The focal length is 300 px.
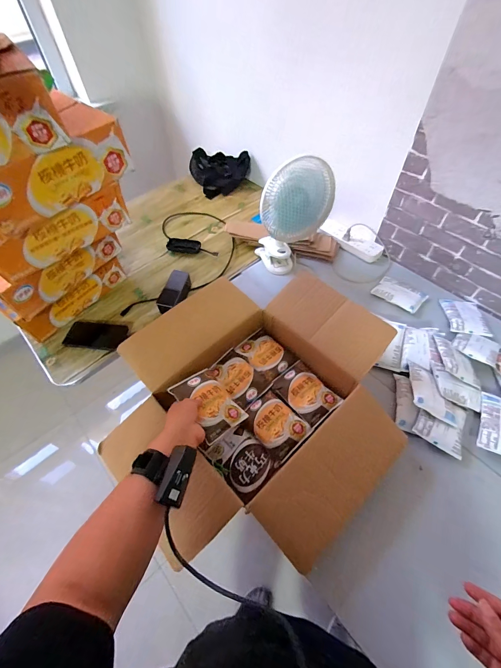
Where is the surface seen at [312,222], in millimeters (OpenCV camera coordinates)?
(172, -311, 847)

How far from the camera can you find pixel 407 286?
0.864m

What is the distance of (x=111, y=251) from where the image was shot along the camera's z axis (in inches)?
33.18

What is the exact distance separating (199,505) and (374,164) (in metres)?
1.117

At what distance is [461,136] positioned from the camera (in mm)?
681

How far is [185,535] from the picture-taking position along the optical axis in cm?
45.9

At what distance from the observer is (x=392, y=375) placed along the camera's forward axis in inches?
28.11

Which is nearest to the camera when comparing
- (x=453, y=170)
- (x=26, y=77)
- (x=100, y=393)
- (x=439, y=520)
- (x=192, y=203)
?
(x=26, y=77)

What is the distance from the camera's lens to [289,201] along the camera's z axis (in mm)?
791

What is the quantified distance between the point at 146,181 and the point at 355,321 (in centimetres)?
134.7

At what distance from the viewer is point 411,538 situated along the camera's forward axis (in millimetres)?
566

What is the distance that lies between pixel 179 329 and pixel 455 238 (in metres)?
0.745

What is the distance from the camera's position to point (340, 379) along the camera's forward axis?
0.632 m

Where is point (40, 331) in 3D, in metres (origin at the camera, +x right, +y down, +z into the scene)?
(-0.557, -0.008, 0.809)

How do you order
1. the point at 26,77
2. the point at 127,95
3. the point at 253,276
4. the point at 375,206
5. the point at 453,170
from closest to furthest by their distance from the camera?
the point at 26,77 → the point at 453,170 → the point at 253,276 → the point at 375,206 → the point at 127,95

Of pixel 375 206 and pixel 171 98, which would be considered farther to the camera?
pixel 171 98

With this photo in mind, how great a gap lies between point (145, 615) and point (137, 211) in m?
1.315

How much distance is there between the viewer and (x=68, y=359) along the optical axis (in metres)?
0.796

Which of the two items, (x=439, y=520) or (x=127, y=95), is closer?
(x=439, y=520)

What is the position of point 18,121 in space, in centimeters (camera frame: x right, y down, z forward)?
(-36.7, -33.6, 48.3)

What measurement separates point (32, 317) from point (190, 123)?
1032mm

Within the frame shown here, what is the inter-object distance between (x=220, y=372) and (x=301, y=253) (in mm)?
499

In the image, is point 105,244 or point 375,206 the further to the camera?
point 375,206
